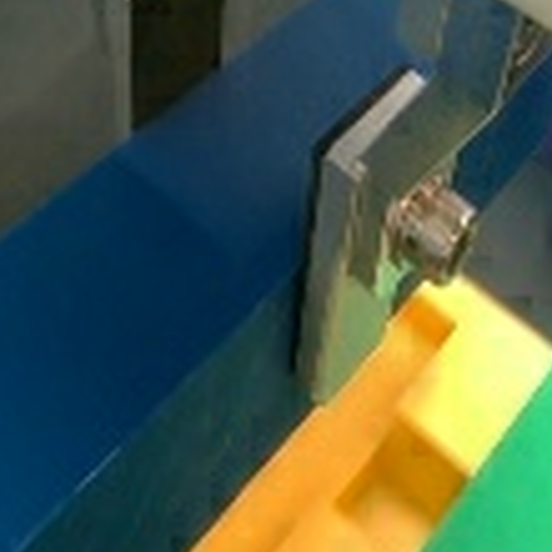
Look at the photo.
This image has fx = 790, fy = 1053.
Input: Which of these two is further from the camera: pixel column 454, row 308, pixel column 368, row 198? Use a full sentence.
Output: Of pixel column 454, row 308 and pixel column 368, row 198, the one with the larger depth is pixel column 454, row 308.
Input: Pixel column 308, row 439 — depth? Use a full sentence.
Output: The camera sees pixel column 308, row 439 at a depth of 239 millimeters.
Input: Given pixel column 333, row 62 and pixel column 52, row 323, return the one farther from the camera. Use a full sentence.
Output: Ranking pixel column 333, row 62 and pixel column 52, row 323 by depth, the farther comes out as pixel column 333, row 62.
